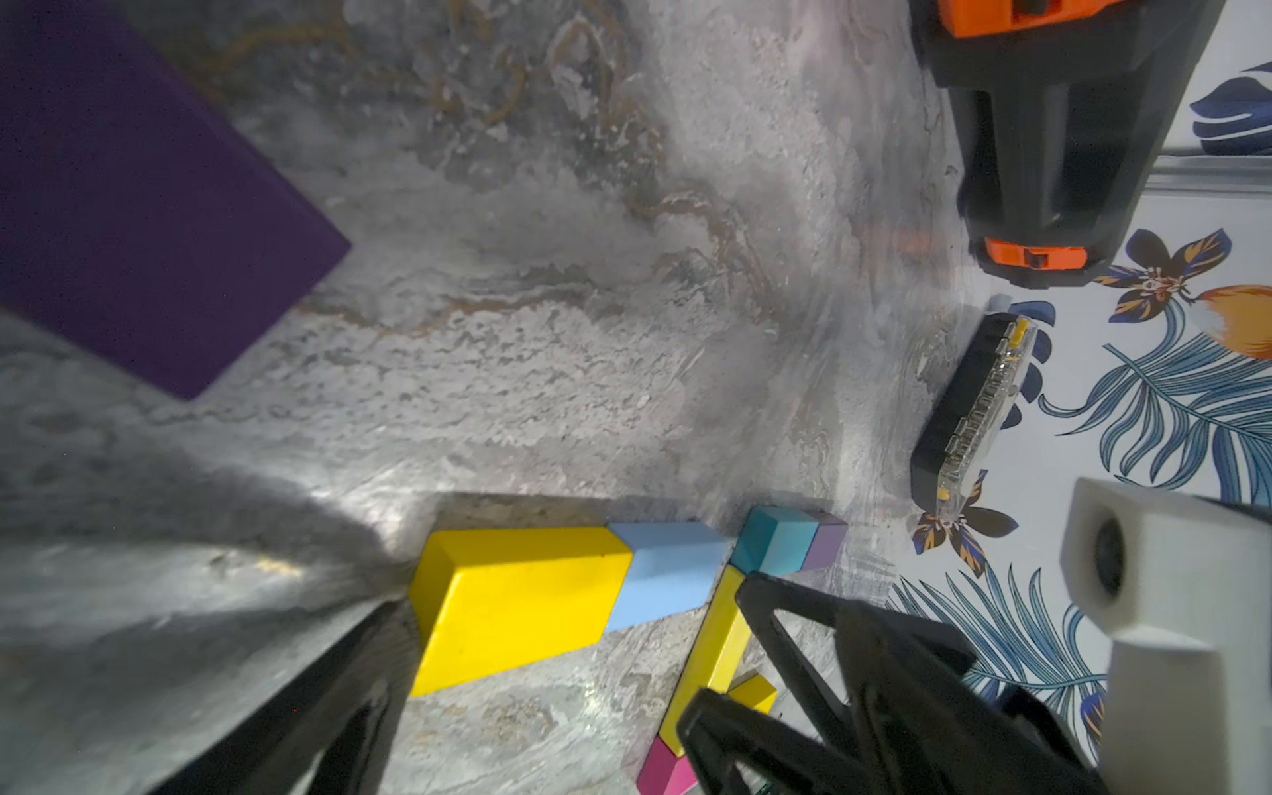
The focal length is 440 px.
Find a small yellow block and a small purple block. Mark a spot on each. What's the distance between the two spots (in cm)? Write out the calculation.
Small yellow block: at (757, 688), depth ≈ 29.3 cm
Small purple block: at (832, 531), depth ≈ 27.8 cm
Gap in the image plane ≈ 11.0 cm
Depth gap = 29.3 − 27.8 = 1.5 cm
Total distance = √(gap in the image plane² + depth gap²) = √(11.0² + 1.5²) = 11.1 cm
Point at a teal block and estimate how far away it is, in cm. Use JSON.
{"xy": [779, 531], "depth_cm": 21.6}
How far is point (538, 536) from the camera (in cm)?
12.1
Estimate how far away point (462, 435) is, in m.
0.10
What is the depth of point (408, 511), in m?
0.10
